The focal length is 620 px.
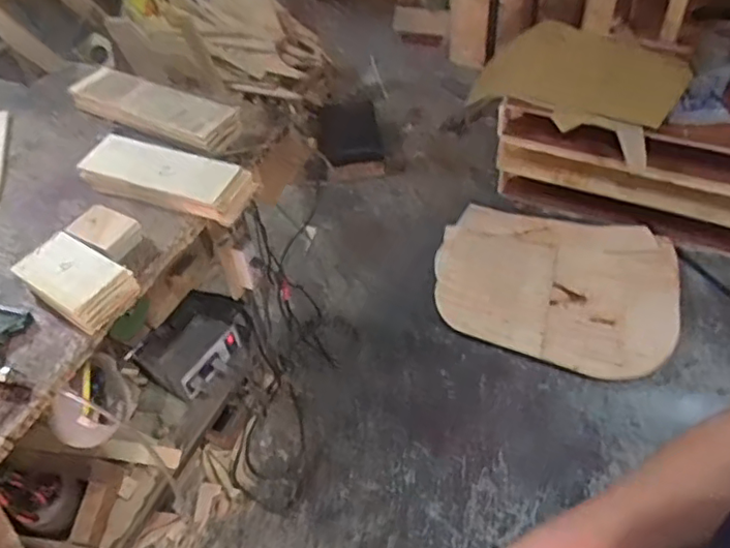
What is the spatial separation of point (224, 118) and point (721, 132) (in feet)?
3.834

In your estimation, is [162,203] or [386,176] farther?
[386,176]

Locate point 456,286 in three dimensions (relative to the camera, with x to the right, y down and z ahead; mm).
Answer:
(255, 36, 1724)

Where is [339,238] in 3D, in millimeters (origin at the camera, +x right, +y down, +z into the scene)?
(-83, -117, 2024)

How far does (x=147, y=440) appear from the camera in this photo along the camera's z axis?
1.352 meters

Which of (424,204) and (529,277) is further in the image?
(424,204)

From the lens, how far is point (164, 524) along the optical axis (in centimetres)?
143.7

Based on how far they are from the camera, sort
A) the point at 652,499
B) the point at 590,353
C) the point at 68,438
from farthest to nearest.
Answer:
the point at 590,353 > the point at 68,438 > the point at 652,499

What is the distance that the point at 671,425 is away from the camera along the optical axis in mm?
1428

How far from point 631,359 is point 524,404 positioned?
289mm

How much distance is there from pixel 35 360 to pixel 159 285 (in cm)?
29.3

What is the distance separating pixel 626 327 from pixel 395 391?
0.607m

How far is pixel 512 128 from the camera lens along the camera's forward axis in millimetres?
1754

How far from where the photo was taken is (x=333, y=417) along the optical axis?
5.147 ft

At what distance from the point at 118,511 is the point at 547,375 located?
103.6 centimetres

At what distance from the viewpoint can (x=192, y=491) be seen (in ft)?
4.874

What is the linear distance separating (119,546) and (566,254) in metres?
1.300

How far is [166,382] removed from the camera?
4.738 feet

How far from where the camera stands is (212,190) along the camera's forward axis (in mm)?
1042

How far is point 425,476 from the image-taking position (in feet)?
4.821

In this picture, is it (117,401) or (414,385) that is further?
(414,385)

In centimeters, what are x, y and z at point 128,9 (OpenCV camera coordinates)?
(-95.6, -106.9, 250.4)

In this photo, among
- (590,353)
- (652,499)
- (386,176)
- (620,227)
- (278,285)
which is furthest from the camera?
(386,176)
